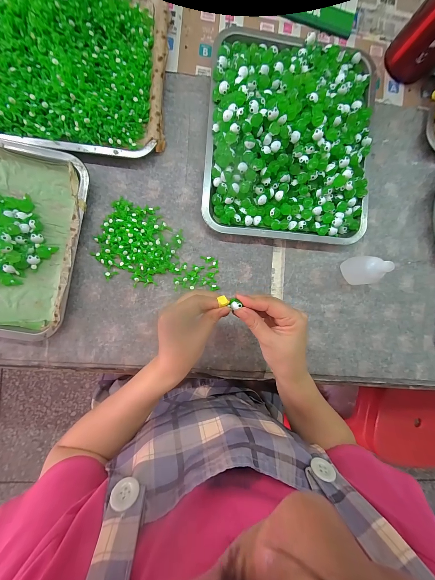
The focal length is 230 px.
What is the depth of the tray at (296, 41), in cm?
34.0
